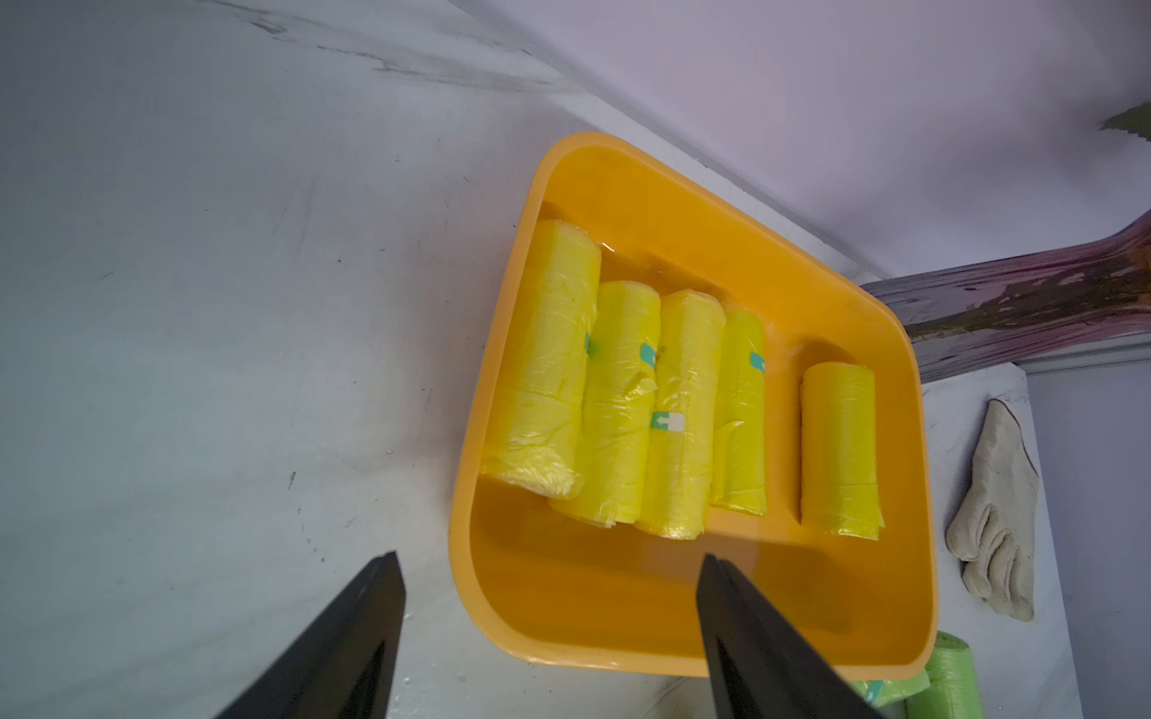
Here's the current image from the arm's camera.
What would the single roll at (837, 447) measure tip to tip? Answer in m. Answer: close to 0.126 metres
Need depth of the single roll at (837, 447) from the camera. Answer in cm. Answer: 31.6 centimetres from the camera.
